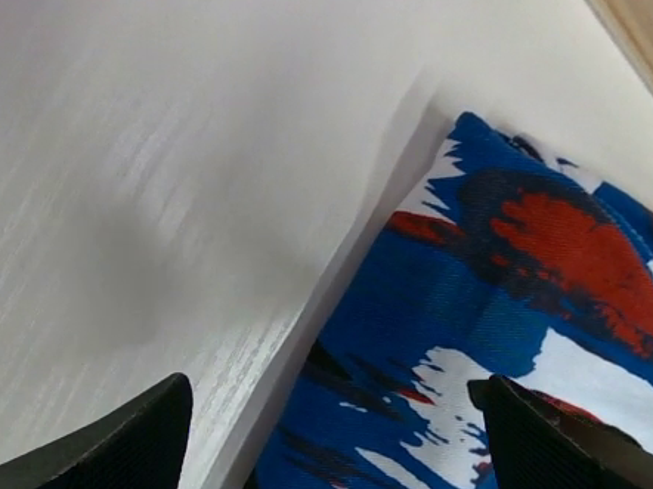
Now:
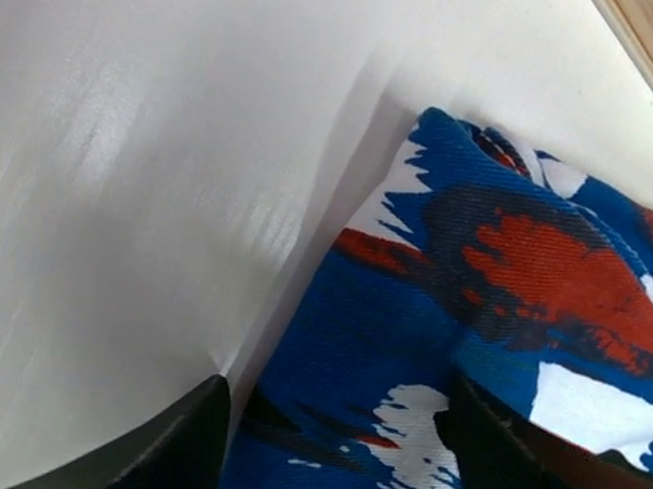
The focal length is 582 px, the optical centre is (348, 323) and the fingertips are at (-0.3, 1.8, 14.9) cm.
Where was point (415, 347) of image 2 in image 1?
[450, 310]
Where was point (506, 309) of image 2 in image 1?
[528, 270]
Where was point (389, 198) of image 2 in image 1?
[431, 183]
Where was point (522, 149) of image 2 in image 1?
[545, 155]
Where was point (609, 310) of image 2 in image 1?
[614, 286]
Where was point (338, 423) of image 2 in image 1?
[382, 376]
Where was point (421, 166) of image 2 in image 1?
[457, 156]
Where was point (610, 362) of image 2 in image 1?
[619, 343]
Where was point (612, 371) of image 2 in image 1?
[620, 352]
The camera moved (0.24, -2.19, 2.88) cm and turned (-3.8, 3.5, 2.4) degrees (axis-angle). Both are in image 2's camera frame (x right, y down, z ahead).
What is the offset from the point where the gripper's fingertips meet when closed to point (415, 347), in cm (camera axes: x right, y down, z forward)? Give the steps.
Match in image 1: (450, 310)
Lens distortion: small
Corrected for the turn = (450, 310) rotated by (3.8, -3.5, -2.4) degrees = (413, 268)
Shift in y = 268 - 347 = -79 px
Pixels from centre = 268 - 323 = -55 px
Depth = (focal length * move down - pixels from centre * move ahead) / shift = (582 * (-2.19) - (-55) * 2.88) / (-79) = (-1274.58 - (-158.4)) / (-79) = -1116.18 / (-79) = 14.1 cm
Right of the camera = (x - centre x) * depth / focal length = (415 - 348) * 14.1 / 582 = 1.6 cm
Down from the camera = (y - centre y) * depth / focal length = (347 - 323) * 14.1 / 582 = 0.6 cm
Offset = (right, down, depth) - fingertips = (1.6, 0.6, 14.1) - (-0.3, 1.8, 14.9) = (1.9, -1.2, -0.8) cm
Would closing now pinch that exact spot? maybe
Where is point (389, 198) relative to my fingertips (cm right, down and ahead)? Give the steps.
Match in image 1: (431, 183)
Lens distortion: small
Corrected for the turn = (431, 183) rotated by (3.8, -3.5, -2.4) degrees = (389, 140)
Shift in y = 140 - 198 = -58 px
Pixels from centre = 140 - 323 = -183 px
Depth = (focal length * move down - pixels from centre * move ahead) / shift = (582 * (-2.19) - (-183) * 2.88) / (-58) = (-1274.58 - (-527.04)) / (-58) = -747.54 / (-58) = 12.9 cm
Right of the camera = (x - centre x) * depth / focal length = (389 - 348) * 12.9 / 582 = 0.9 cm
Down from the camera = (y - centre y) * depth / focal length = (198 - 323) * 12.9 / 582 = -2.8 cm
Offset = (right, down, depth) - fingertips = (0.9, -2.8, 12.9) - (-0.3, 1.8, 14.9) = (1.2, -4.6, -2.0) cm
Would closing now pinch that exact spot? no
